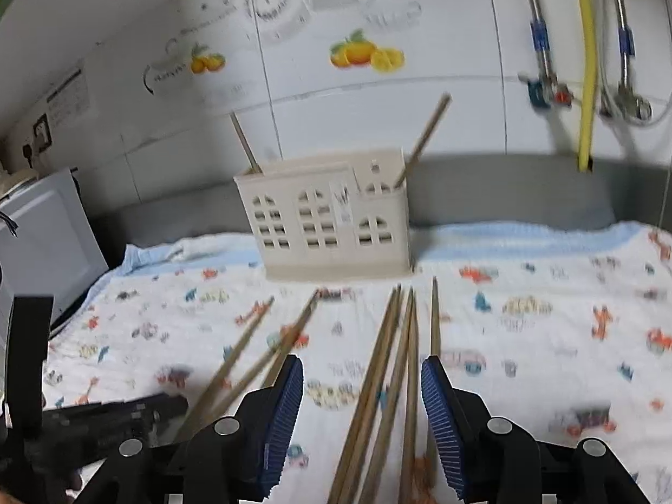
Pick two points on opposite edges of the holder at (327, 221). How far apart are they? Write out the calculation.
True span ≈ 15.5 cm
Opposite edges: (319, 155), (328, 280)
Apparent span = √((328 − 319)² + (280 − 155)²) = 125 px
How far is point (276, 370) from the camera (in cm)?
29.3
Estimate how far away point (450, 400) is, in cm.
9.1
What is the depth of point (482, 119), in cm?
40.2
